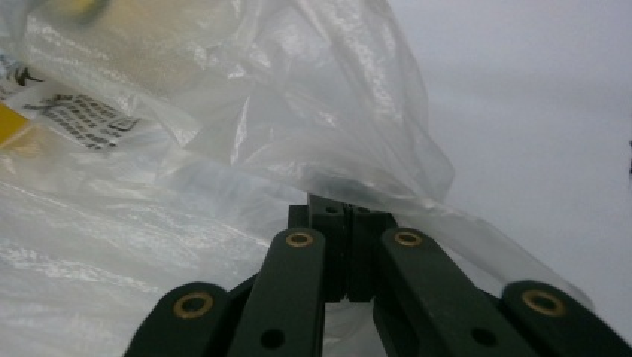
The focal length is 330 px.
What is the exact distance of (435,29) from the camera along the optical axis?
5.79 inches

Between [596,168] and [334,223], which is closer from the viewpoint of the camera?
[334,223]

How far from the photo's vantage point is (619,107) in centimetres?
11.1

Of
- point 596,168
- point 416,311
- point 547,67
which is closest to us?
point 416,311

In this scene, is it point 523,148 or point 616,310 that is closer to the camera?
point 616,310

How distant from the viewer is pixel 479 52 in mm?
135

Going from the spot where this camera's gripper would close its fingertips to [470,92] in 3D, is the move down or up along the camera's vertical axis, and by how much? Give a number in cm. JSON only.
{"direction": "up", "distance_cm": 4.0}

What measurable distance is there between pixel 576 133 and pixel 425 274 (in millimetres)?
93

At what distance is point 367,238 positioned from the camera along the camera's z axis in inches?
3.09

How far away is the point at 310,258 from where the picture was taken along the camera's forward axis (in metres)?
0.067

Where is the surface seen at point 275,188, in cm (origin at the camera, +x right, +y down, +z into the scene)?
(-1.4, 0.3, 11.1)

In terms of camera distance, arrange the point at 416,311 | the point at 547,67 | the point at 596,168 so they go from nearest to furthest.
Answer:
the point at 416,311 < the point at 596,168 < the point at 547,67

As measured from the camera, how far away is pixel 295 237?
0.074 m

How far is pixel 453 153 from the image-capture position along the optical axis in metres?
0.106

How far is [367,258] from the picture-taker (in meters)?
0.078

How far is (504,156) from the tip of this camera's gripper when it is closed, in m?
0.062

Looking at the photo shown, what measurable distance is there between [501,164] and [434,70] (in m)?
0.048

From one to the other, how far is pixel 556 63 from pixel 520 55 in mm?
13

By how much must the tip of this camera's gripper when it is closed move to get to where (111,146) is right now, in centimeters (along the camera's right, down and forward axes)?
(-8.7, -1.9, 1.2)

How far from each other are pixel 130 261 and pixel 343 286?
6.6cm

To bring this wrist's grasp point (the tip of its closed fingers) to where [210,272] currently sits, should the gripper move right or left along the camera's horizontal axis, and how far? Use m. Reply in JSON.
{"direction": "left", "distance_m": 0.039}

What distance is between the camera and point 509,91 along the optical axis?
124 millimetres

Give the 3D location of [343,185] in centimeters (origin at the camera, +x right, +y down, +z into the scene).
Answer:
(0.8, 0.2, 9.3)

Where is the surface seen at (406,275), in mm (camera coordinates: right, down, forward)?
(17, 19, 62)

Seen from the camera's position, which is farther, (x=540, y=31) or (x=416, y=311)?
(x=540, y=31)

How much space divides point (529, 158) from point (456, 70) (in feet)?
0.155

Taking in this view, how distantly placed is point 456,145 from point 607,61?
7.1 cm
